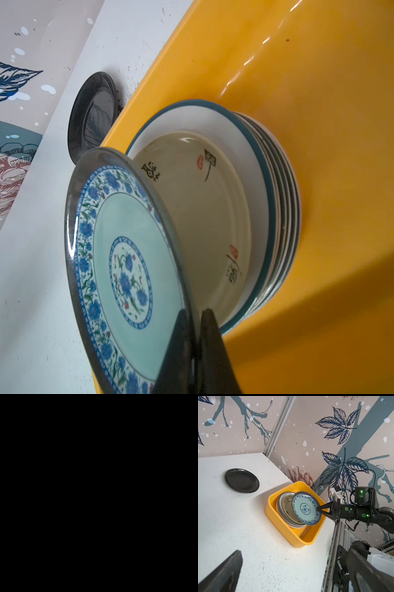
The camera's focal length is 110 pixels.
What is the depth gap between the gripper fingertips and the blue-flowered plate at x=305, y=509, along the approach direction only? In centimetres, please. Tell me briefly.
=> 34.3 cm forward.
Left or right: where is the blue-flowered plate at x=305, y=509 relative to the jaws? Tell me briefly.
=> Right, as far as I can tell.
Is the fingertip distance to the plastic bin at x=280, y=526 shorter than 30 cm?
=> no
